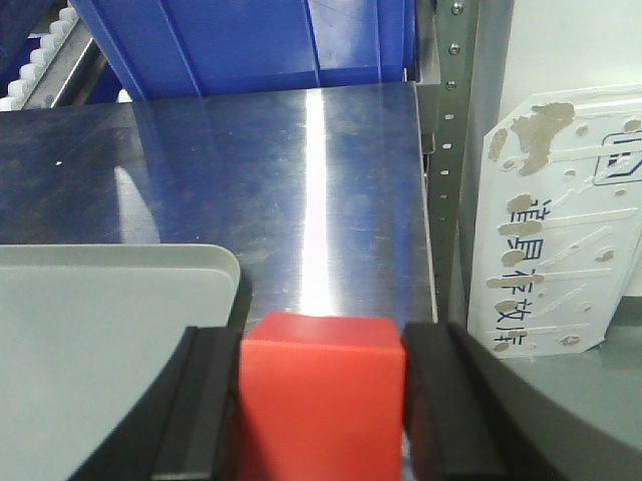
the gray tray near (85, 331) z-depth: 33.6 cm
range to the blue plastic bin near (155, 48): 49.5 cm
